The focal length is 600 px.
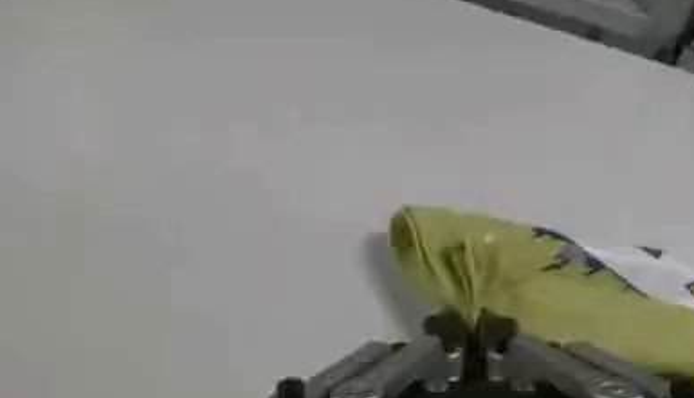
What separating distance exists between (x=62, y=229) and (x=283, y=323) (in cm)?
8.7

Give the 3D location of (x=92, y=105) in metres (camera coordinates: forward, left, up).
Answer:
(0.295, 0.117, 0.044)

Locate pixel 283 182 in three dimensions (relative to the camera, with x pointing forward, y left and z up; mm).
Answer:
(274, 27, 7)

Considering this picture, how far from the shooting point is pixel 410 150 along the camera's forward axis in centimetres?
32.1

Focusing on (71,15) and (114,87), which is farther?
(71,15)

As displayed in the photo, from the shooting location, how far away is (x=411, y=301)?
22.8 cm

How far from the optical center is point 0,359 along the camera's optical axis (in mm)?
181

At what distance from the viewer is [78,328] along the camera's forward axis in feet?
0.635

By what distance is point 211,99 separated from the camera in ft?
1.052

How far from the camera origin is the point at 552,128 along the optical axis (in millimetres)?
379

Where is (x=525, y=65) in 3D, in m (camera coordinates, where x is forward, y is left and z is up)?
(0.467, -0.146, 0.109)

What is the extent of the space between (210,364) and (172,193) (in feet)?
0.285

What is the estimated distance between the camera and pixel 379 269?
0.240m

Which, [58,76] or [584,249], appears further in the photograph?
[58,76]

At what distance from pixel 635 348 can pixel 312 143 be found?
0.583 ft

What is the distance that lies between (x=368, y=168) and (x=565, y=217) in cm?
10.4

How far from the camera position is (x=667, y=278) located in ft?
0.864

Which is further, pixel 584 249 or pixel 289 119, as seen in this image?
pixel 289 119

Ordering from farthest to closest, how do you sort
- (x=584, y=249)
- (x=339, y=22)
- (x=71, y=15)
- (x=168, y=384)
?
1. (x=339, y=22)
2. (x=71, y=15)
3. (x=584, y=249)
4. (x=168, y=384)

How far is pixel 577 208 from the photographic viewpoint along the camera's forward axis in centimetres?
30.5

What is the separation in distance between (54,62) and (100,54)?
0.075 feet

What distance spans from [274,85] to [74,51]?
0.103 m

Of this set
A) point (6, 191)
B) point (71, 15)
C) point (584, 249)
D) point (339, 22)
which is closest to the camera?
point (6, 191)
